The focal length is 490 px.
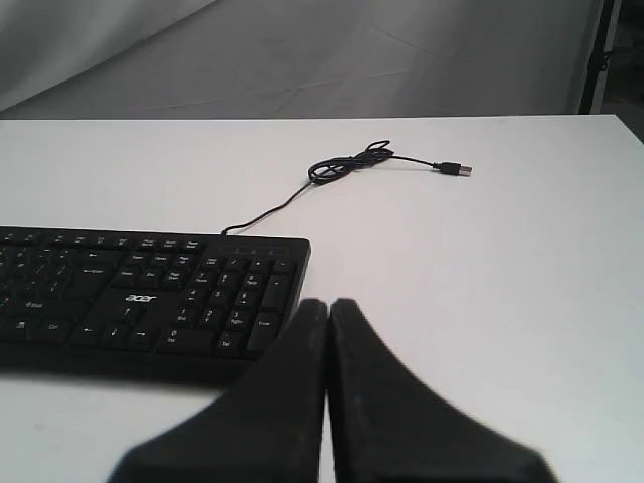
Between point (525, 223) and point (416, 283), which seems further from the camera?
point (525, 223)

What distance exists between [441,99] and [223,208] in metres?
0.771

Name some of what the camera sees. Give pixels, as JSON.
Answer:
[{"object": "cable", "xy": [352, 166]}]

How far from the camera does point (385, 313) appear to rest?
36.9cm

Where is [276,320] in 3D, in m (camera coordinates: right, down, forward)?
(-0.030, 0.067, 0.334)

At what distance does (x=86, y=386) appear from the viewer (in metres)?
0.324

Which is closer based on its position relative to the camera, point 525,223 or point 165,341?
point 165,341

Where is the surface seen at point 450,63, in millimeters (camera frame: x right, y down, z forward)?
(280, -342, 1081)

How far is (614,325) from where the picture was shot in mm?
350

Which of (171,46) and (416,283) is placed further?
(171,46)

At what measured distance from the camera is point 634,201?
18.99 inches

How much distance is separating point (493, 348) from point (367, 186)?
0.776 ft

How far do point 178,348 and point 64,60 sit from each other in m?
1.092

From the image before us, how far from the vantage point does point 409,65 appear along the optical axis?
3.605 ft

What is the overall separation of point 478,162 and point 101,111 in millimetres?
1019

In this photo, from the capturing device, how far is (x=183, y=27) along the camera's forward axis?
1.121 meters

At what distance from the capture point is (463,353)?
1.097 ft

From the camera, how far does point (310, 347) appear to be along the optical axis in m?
0.090
